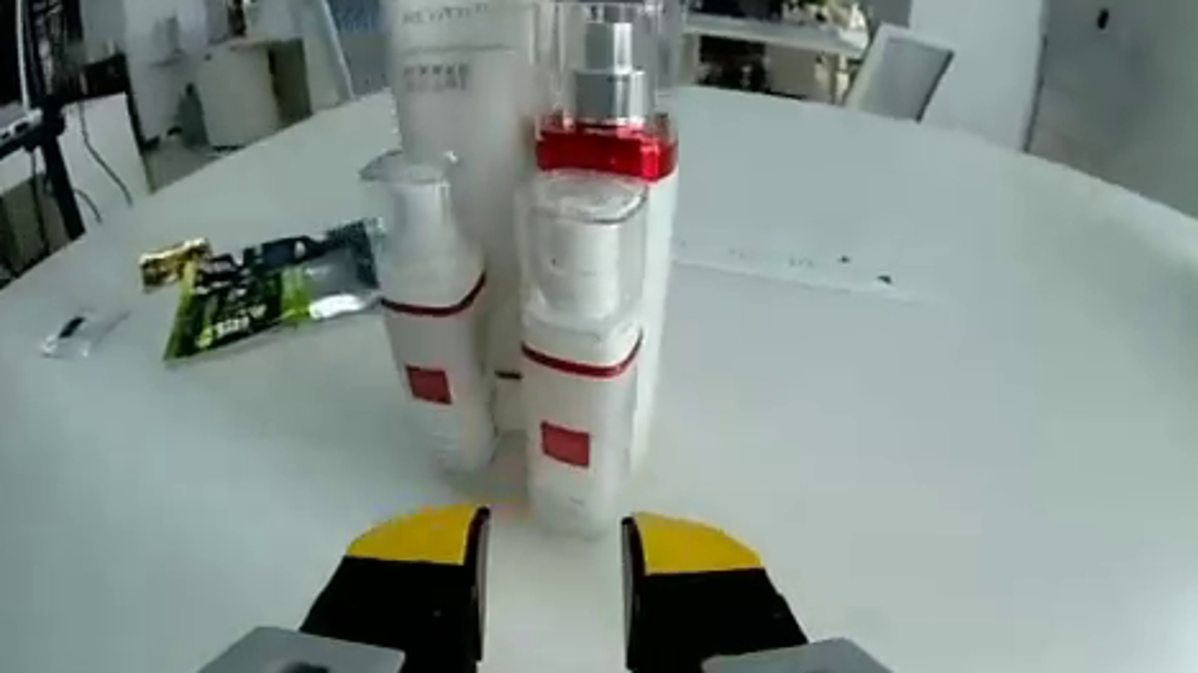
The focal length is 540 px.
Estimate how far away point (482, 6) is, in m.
0.143
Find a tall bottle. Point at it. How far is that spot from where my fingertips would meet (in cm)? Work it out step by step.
Where the fingertips would meet: pixel (593, 486), depth ≈ 12.8 cm
Tall bottle: pixel (431, 269), depth ≈ 15.1 cm
Ahead = object depth − fingertip depth = 15.1 − 12.8 = 2.3 cm
Right of the fingertips ≈ -4.5 cm
Down from the fingertips ≈ -5.4 cm
Straight-line distance = √(ahead² + right² + down²) = √(2.3² + (-4.5)² + (-5.4)²) = 7.4 cm
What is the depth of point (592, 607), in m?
0.149
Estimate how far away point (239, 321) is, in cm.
27.8
